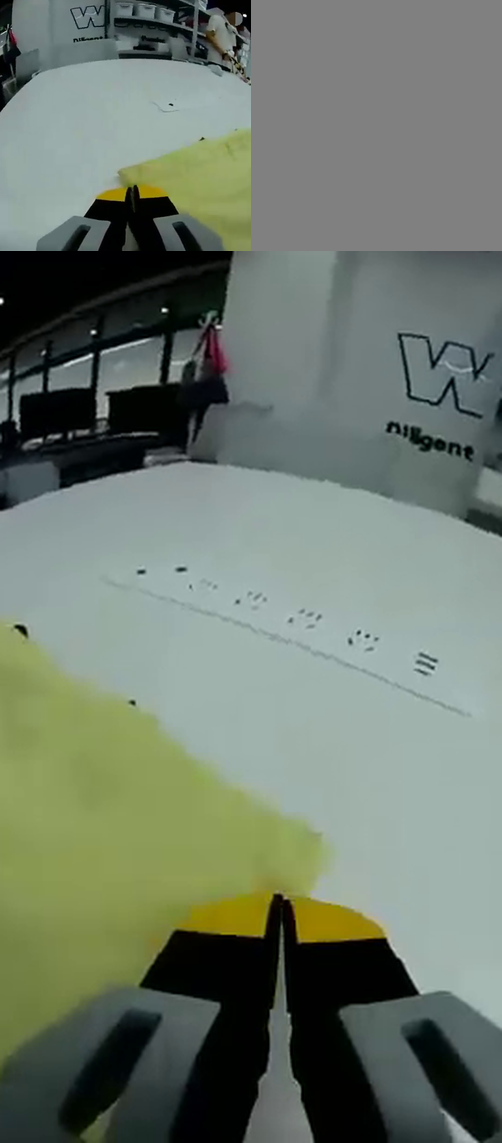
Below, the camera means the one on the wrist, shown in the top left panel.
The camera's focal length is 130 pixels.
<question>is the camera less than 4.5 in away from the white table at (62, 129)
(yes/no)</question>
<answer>no</answer>
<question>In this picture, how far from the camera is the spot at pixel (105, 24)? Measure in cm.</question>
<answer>roughly 172.0 cm</answer>
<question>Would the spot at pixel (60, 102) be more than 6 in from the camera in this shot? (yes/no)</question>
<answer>yes</answer>
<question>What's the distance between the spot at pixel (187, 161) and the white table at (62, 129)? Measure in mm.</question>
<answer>roughly 196 mm</answer>
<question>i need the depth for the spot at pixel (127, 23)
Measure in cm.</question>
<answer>roughly 183.1 cm</answer>
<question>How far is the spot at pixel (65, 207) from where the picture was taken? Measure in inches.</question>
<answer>roughly 4.0 in</answer>
